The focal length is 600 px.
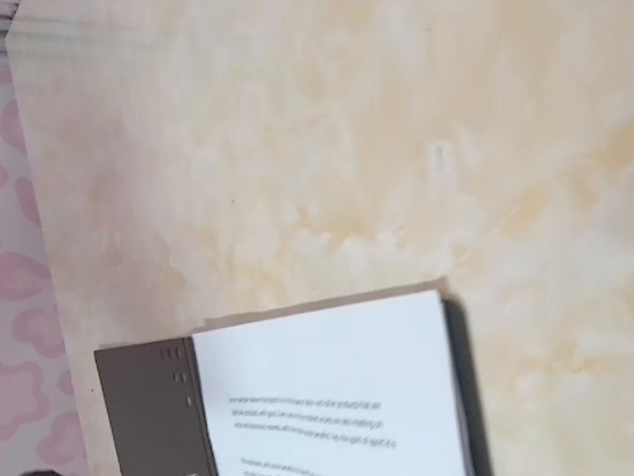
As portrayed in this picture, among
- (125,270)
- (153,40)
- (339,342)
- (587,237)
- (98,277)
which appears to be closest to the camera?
(587,237)

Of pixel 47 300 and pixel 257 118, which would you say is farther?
pixel 47 300

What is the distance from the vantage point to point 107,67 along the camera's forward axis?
0.452m

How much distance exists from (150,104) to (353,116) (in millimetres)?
206

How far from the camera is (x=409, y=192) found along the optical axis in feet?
0.637

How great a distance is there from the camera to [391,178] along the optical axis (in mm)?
201

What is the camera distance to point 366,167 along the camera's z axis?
0.213 meters

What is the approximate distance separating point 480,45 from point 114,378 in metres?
0.475

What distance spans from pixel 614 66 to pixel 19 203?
0.787 m

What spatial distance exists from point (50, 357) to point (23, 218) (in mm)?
156

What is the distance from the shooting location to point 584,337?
0.139 meters

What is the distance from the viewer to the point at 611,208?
0.131 meters

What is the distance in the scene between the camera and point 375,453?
223mm

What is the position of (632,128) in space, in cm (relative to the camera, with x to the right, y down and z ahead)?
(7.0, -2.3, 12.4)

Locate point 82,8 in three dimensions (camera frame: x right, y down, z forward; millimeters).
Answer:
(-153, -144, 481)

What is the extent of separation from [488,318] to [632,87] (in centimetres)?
7.2

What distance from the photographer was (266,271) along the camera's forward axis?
0.290 m

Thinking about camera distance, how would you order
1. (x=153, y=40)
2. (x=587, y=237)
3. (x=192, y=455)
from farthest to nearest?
(x=192, y=455)
(x=153, y=40)
(x=587, y=237)

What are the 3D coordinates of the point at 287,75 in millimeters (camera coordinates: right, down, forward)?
(-8, -58, 251)

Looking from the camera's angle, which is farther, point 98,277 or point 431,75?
point 98,277

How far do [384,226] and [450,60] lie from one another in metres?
0.058

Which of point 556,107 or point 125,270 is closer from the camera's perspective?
point 556,107

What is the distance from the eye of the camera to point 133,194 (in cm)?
44.1
